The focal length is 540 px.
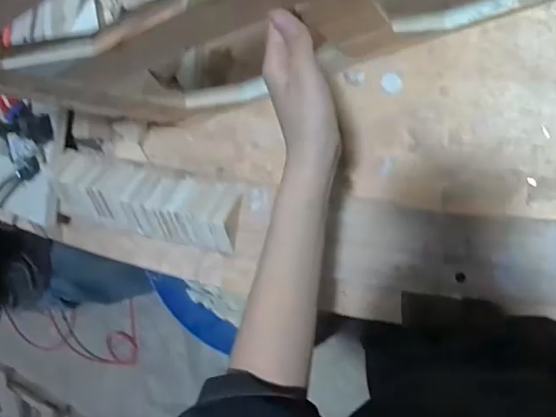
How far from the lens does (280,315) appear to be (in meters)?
0.373

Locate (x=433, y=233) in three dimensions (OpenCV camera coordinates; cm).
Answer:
(14.8, 2.6, 50.1)

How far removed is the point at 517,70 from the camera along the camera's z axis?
0.497 m

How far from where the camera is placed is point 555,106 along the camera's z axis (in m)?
0.484

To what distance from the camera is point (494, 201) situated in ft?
1.714

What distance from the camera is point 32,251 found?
87.1 centimetres

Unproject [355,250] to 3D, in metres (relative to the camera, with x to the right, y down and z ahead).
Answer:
(0.076, 0.043, 0.530)

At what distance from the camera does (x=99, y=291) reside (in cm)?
107.8

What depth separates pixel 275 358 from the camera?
36.6cm

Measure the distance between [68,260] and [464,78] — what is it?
0.763m

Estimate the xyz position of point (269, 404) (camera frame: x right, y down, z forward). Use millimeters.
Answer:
(-10, 135, 352)

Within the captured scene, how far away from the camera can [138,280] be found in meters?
1.152

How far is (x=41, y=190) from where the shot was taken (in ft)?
2.217
